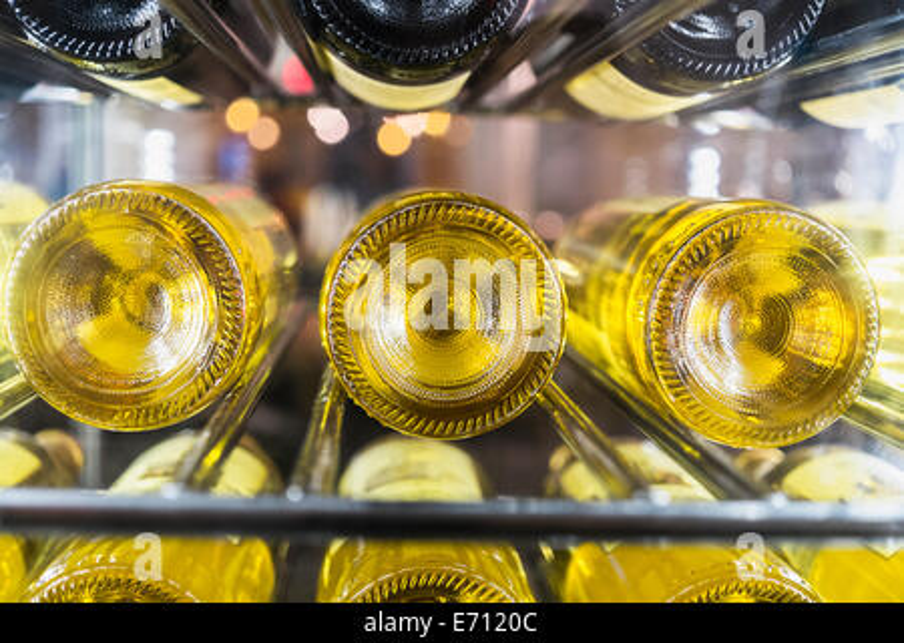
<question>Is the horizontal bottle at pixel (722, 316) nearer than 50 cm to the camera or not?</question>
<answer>Yes</answer>
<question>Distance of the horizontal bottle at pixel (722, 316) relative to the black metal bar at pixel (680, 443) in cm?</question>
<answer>4.4 cm</answer>
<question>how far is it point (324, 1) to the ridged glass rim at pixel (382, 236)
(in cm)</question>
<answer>8.4 cm</answer>
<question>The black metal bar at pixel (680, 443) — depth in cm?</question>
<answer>30.8 cm</answer>
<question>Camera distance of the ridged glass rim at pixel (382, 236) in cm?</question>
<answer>28.4 cm</answer>
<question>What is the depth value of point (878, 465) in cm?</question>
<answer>35.5 cm</answer>
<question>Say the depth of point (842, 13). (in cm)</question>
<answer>34.0 cm</answer>
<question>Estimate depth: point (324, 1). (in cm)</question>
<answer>30.4 cm</answer>
